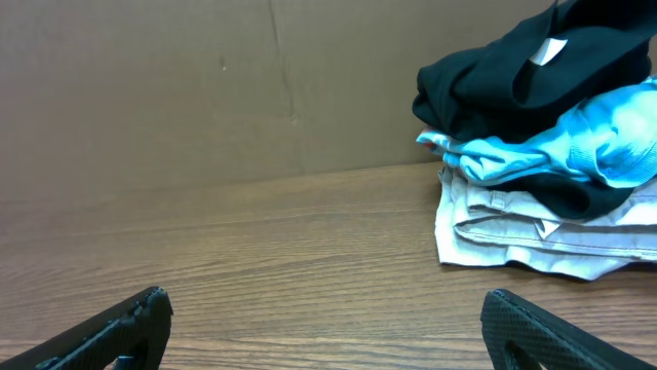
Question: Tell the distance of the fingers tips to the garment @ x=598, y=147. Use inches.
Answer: 12.1

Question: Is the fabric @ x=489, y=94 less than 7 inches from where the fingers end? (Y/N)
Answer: N

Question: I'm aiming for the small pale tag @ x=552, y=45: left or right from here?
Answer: right

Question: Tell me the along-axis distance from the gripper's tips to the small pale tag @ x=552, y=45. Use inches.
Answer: 10.1

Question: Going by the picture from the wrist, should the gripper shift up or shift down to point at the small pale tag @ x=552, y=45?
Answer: up

